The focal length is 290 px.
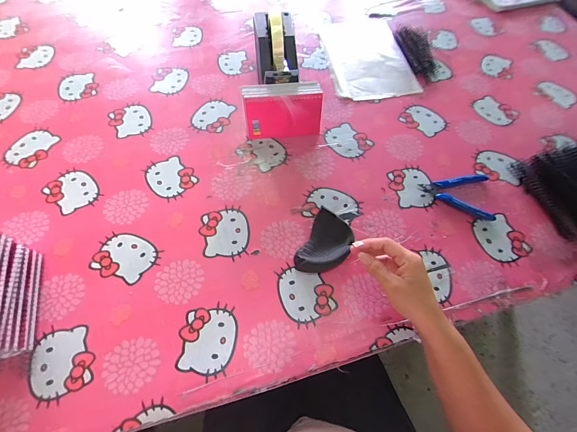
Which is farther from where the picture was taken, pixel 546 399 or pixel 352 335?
pixel 546 399

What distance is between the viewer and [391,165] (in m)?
0.523

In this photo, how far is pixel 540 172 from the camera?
531 mm

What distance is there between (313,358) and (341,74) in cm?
56.0

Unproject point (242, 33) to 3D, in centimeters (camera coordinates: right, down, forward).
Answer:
(-10.7, -42.7, 69.0)

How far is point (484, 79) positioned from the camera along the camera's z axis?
64.9cm

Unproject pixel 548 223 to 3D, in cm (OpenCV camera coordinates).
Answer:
(41.9, 1.2, 47.4)

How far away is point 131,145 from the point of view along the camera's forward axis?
1.730 feet

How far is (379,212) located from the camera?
0.479m

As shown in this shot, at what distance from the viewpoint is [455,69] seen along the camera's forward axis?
2.193 feet

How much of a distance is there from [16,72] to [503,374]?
1667 mm

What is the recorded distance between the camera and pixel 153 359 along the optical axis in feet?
1.227

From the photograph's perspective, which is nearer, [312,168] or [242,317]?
[242,317]

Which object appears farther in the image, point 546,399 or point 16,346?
point 546,399

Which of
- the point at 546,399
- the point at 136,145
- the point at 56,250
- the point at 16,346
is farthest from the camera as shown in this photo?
the point at 546,399

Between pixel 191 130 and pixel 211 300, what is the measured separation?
1.043 ft

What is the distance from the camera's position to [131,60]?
63.6 cm

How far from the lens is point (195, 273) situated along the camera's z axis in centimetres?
42.6

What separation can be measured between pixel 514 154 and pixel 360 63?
367mm

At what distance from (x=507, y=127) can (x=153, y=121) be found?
0.687m

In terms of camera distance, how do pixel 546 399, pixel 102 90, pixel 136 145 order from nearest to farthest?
pixel 136 145 → pixel 102 90 → pixel 546 399

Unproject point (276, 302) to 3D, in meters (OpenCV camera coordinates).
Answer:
(-0.017, 0.120, 0.410)

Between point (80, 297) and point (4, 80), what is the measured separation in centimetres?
51.2
